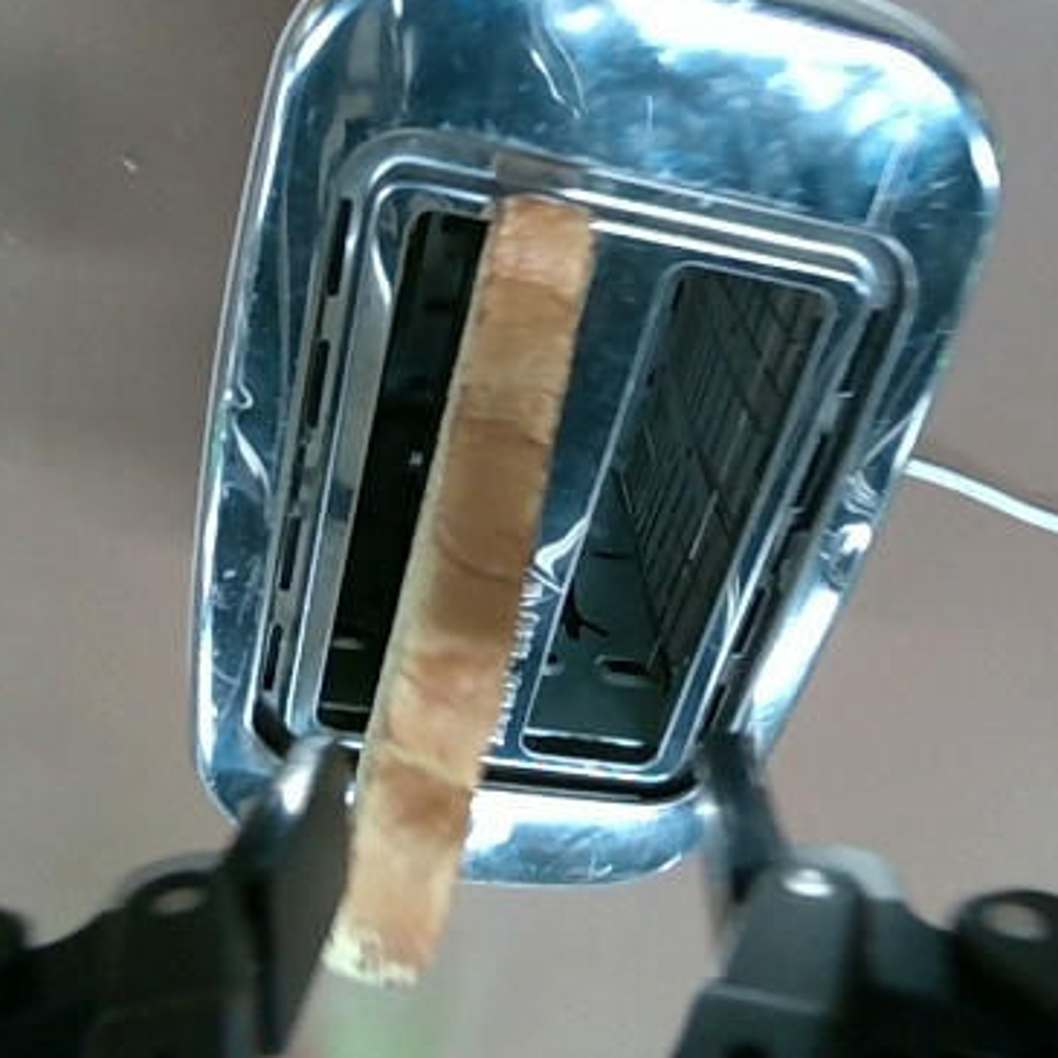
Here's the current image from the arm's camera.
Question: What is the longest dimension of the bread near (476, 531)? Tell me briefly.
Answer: The length of the bread near (476, 531) is about 13.7 centimetres.

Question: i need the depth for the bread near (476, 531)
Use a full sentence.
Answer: The camera's distance to the bread near (476, 531) comes out to 18.9 centimetres.

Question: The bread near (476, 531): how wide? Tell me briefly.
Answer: Width-wise, the bread near (476, 531) comes in at 1.9 centimetres.

